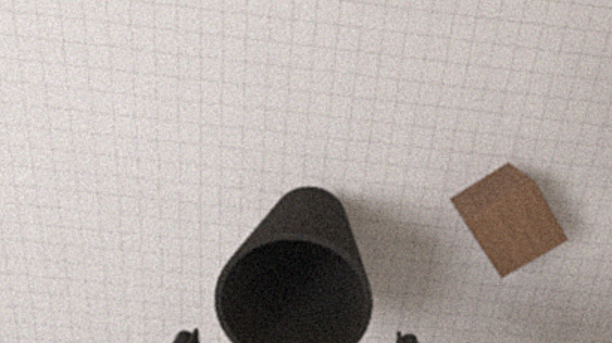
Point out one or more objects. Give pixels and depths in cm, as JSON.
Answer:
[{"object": "cube", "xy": [509, 218], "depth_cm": 23.2}, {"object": "cup", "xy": [296, 285], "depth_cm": 25.6}]

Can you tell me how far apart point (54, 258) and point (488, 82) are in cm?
29.2

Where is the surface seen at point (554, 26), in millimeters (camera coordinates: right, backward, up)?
(137, -245, 80)

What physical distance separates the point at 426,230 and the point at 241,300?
0.129m

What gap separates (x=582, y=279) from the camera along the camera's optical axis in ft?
0.924

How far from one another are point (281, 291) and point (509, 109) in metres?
0.168

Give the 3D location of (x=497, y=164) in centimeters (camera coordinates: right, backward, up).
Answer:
(11.7, -26.7, 0.4)

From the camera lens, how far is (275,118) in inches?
10.68

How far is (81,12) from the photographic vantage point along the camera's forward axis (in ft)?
0.871

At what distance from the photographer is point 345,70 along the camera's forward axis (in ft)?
0.856

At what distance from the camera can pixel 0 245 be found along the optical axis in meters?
0.307

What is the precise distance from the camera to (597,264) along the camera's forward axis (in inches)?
10.94

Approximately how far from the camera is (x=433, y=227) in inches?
11.05

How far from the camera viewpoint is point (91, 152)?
11.26 inches
